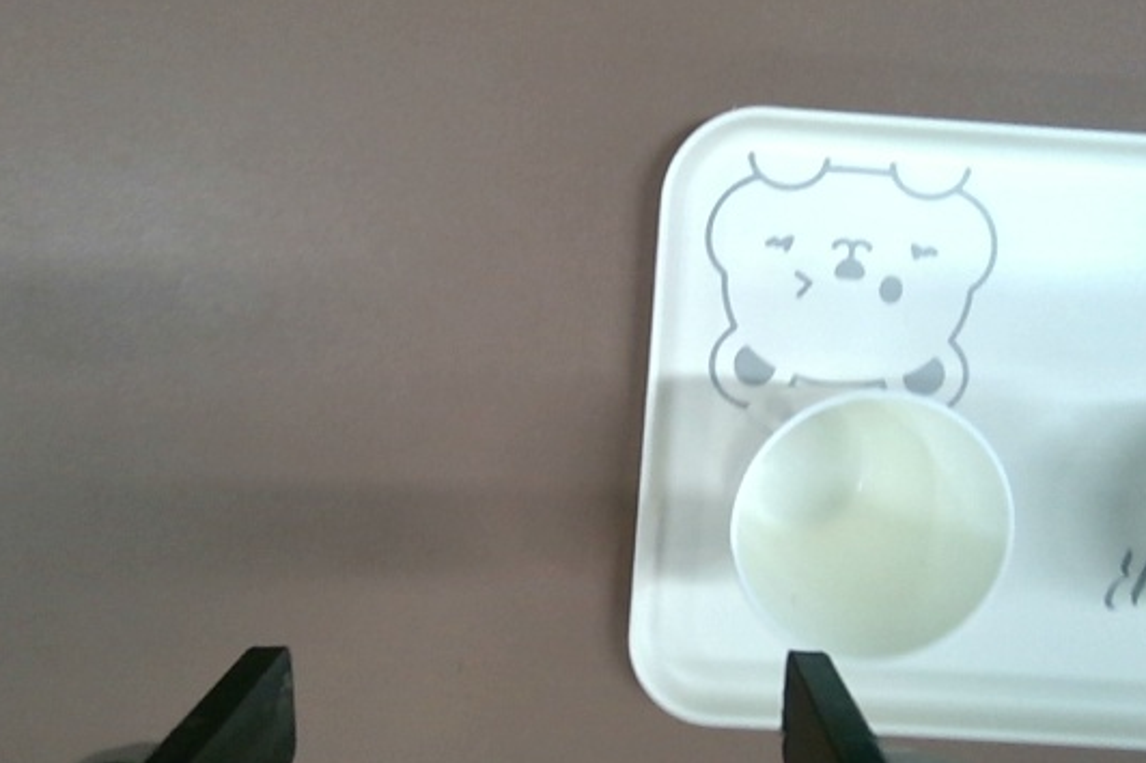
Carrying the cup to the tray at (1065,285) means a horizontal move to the right in the frame.
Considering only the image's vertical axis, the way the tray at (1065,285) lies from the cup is up.
